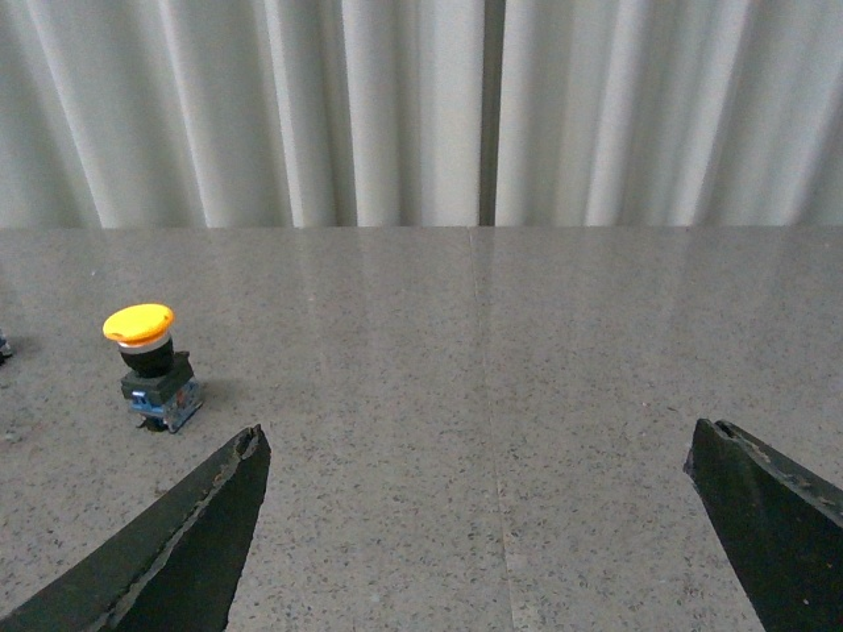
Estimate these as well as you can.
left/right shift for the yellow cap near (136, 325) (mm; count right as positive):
-177
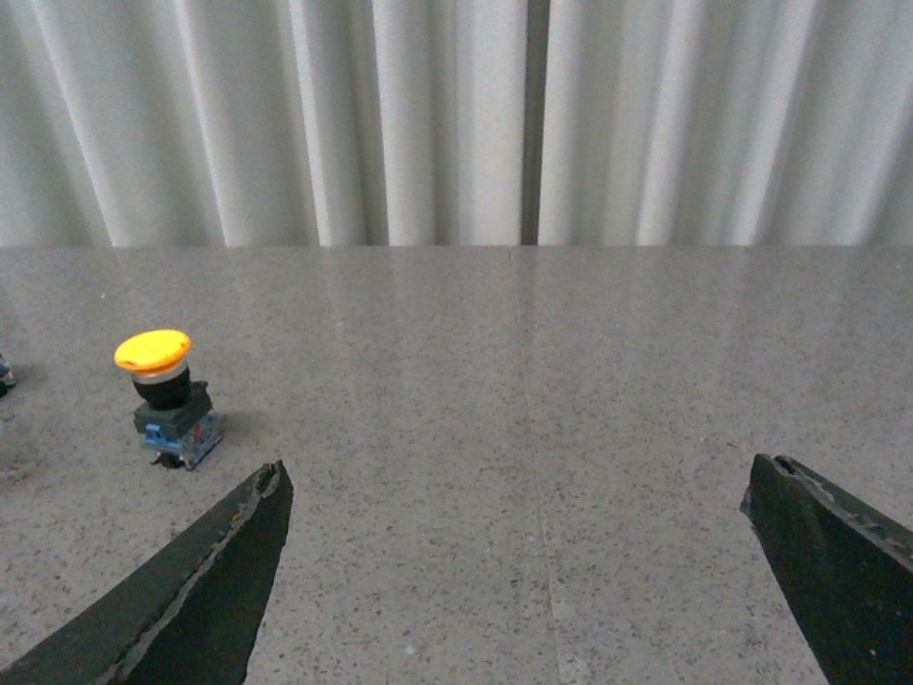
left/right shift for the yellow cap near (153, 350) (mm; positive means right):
-176
